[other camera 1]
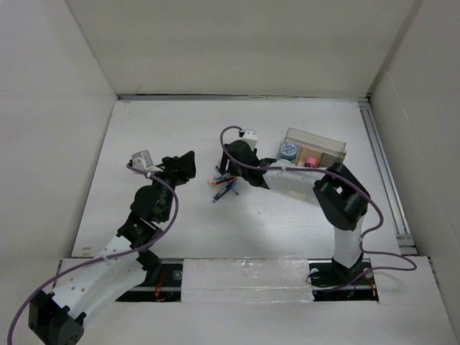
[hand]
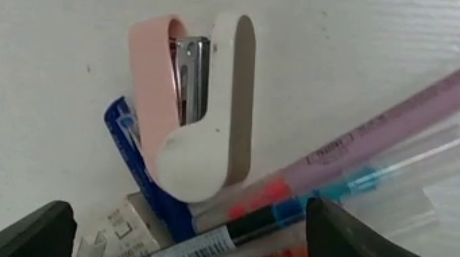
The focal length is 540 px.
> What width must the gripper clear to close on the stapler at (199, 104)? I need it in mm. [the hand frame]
40 millimeters.
